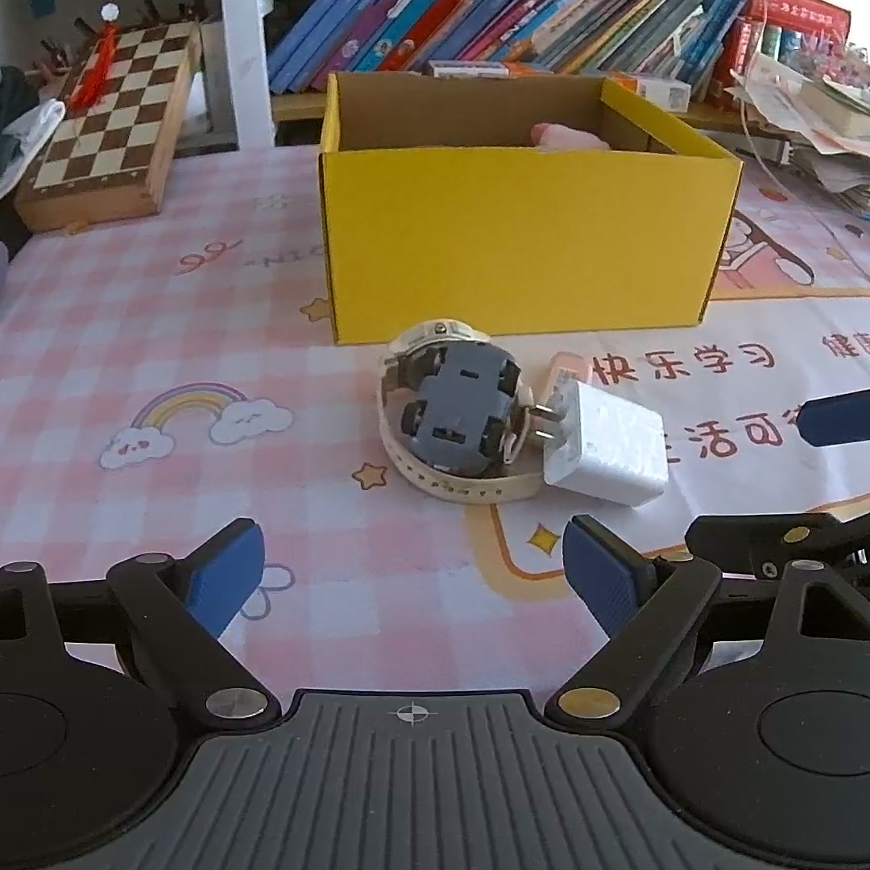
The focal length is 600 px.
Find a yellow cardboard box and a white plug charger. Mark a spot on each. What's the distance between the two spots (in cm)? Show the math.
Yellow cardboard box: pixel (527, 246), depth ≈ 30.4 cm
White plug charger: pixel (607, 447), depth ≈ 22.8 cm
Gap in the image plane ≈ 9.8 cm
Depth gap = 30.4 - 22.8 = 7.6 cm
Total distance = √(gap in the image plane² + depth gap²) = √(9.8² + 7.6²) = 12.4 cm
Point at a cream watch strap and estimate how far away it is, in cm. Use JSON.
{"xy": [454, 491], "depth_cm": 24.7}
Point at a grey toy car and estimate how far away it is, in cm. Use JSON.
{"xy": [458, 403], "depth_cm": 24.5}
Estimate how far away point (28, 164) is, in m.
0.452
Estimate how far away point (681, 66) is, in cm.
65.2
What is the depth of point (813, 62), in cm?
62.0
